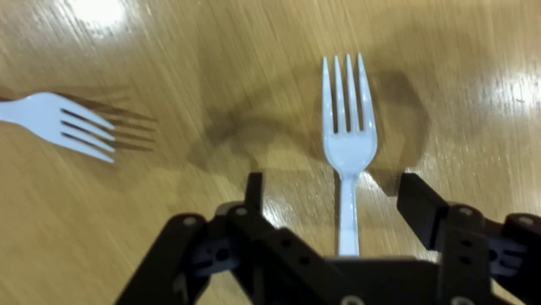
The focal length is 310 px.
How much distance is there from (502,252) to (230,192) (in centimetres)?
12.0

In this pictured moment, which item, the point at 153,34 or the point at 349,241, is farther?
the point at 349,241

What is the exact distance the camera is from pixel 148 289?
8.2cm

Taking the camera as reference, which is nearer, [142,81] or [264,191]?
[142,81]

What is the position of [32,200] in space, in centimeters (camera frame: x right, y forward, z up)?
(-12.9, 16.6, -2.5)

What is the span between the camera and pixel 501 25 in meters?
0.140

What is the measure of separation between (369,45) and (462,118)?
2.40 inches

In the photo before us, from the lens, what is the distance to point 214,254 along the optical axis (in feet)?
0.374

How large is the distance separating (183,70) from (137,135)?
0.133ft

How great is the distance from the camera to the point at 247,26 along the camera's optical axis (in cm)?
13.8

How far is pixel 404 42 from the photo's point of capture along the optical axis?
0.465ft

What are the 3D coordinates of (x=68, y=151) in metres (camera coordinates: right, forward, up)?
(-0.103, 0.157, 0.001)

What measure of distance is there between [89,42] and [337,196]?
14.1cm

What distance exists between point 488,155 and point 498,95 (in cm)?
3.2

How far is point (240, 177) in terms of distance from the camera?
0.164m

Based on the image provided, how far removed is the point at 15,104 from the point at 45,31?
3.7 cm

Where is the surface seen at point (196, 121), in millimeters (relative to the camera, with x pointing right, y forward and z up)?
(-37, 153, 16)

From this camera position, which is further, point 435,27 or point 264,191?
point 264,191

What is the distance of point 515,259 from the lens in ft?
0.369

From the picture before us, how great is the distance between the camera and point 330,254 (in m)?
0.183

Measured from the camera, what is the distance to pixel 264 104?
0.493 feet
